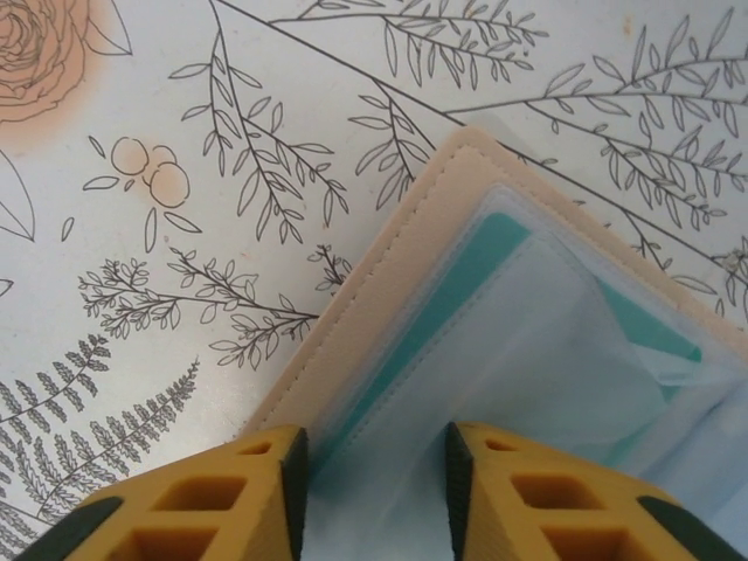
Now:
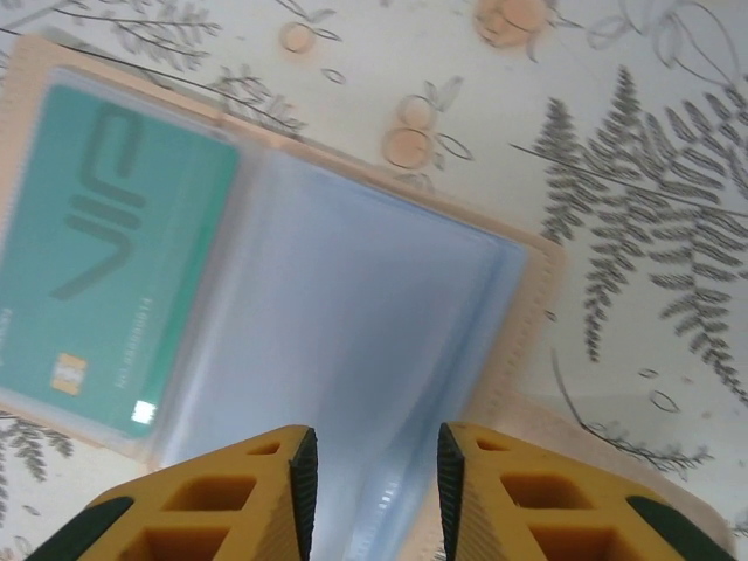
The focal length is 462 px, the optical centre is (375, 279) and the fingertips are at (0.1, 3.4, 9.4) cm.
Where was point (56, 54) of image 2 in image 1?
[506, 164]
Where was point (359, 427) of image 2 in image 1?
out of view
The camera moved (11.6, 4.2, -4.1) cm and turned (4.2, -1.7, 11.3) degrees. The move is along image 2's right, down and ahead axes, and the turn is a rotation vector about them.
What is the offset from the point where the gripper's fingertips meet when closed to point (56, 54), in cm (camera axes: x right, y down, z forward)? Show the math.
Match in image 1: (506, 164)
Lens distortion: small
Corrected for the turn = (506, 164) rotated by (-4.2, 1.7, -11.3) degrees = (497, 174)
Shift in x = 497 - 56 = 441 px
Pixels from centre = 497 - 375 = 122 px
Depth = (focal length * move right - pixels from centre * move ahead) / shift = (462 * 11.6 - 122 * (-4.1)) / 441 = (5359.2 - (-500.2)) / 441 = 5859.4 / 441 = 13.3 cm
Right of the camera: about -9.3 cm
Down from the camera: about -6.6 cm
Offset = (right, down, depth) - fingertips = (-9.3, -6.6, 13.3) - (0.1, 3.4, 9.4) = (-9.4, -10.0, 3.9) cm
Is that point where the fingertips would close? no
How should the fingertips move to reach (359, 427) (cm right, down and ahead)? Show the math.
Match in image 1: out of view, so can't triangulate
Depth: about 13.2 cm
Right of the camera = (x - centre x) * depth / focal length = (359 - 375) * 13.2 / 462 = -0.5 cm
Down from the camera = (y - centre y) * depth / focal length = (427 - 279) * 13.2 / 462 = 4.2 cm
Offset = (right, down, depth) - fingertips = (-0.5, 4.2, 13.2) - (0.1, 3.4, 9.4) = (-0.6, 0.8, 3.8) cm
Is that point where the fingertips would close? no
